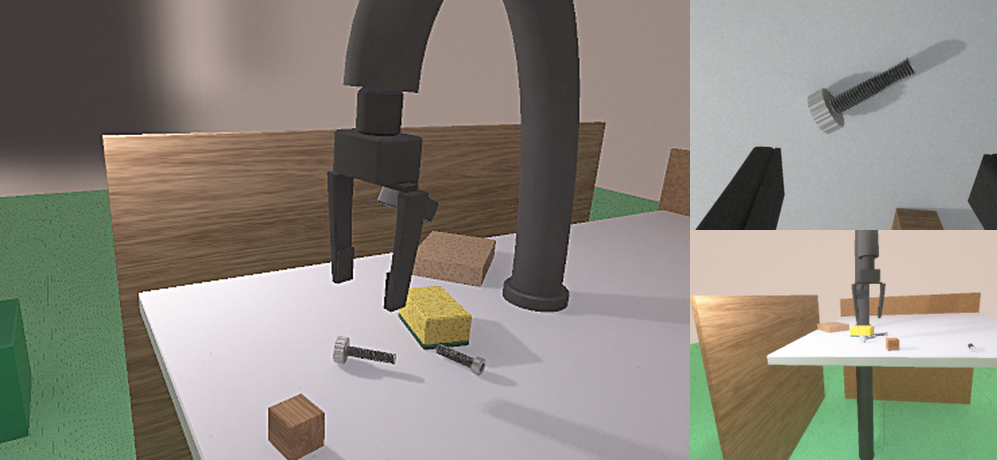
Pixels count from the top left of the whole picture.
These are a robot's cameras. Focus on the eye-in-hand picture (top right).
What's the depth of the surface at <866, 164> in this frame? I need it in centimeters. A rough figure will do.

20 cm

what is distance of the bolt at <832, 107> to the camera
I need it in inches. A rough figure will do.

6 in

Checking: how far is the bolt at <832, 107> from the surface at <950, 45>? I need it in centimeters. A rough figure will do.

8 cm

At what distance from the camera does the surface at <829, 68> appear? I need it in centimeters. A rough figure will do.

16 cm

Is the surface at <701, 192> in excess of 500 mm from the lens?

No

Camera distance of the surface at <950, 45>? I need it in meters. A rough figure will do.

0.16 m

